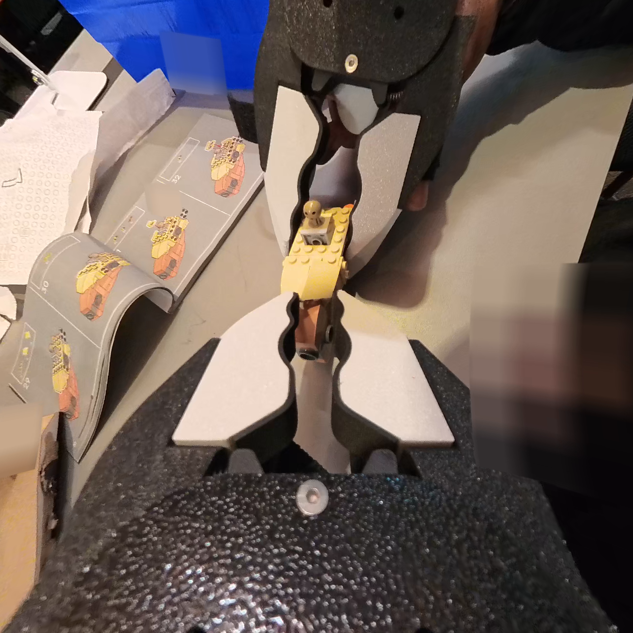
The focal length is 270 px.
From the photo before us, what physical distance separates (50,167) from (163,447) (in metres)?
0.383

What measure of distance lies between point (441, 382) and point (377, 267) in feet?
0.419

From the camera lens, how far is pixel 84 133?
0.307 meters

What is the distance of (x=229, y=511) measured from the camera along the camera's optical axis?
0.155 feet

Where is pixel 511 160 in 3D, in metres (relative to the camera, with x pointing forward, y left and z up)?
(0.190, -0.139, 0.111)

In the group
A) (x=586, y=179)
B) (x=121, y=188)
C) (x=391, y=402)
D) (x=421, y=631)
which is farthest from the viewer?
(x=121, y=188)

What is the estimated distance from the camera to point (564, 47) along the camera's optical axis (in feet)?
0.621

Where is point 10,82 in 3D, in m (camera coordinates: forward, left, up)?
(1.333, 1.537, 1.173)

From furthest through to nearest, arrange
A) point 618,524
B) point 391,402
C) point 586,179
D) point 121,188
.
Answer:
1. point 121,188
2. point 586,179
3. point 618,524
4. point 391,402

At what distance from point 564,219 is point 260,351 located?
0.207 m

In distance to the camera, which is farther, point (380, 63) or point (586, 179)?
point (586, 179)

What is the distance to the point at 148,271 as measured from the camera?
0.800ft

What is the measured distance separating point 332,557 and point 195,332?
204 mm

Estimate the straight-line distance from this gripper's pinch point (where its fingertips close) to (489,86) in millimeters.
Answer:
232

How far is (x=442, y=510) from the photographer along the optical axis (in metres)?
0.047

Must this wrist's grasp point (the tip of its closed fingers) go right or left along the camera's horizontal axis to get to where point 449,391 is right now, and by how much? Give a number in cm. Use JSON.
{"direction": "right", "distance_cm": 3.8}

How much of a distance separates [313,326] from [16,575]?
0.942 feet

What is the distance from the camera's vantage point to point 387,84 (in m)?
0.119

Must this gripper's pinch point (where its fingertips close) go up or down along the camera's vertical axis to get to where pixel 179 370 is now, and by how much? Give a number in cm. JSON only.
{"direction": "down", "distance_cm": 2.7}

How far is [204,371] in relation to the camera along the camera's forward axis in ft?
0.264

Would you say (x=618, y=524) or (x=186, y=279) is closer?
(x=618, y=524)

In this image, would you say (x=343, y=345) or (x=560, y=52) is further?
(x=560, y=52)

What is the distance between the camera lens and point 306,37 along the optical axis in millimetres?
118

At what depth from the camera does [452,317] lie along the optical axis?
0.170m

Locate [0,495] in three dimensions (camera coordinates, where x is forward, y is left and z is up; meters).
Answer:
(0.217, 0.258, -0.146)

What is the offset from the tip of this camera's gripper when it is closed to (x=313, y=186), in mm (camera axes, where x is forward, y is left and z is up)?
(87, 2, 102)

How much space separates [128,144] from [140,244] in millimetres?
155
